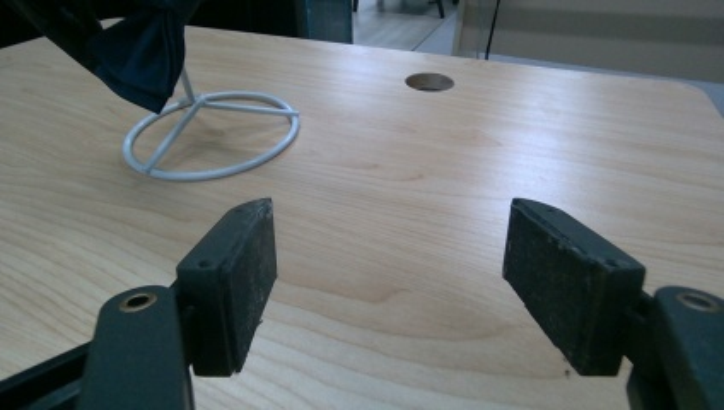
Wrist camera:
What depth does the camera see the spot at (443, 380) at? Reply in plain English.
Estimated at 0.15 m.
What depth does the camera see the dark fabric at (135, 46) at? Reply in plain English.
Estimated at 0.20 m.
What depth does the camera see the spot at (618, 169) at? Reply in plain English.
Estimated at 0.26 m.
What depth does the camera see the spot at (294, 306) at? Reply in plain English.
Estimated at 0.18 m.
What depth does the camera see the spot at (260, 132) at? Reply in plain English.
Estimated at 0.30 m.
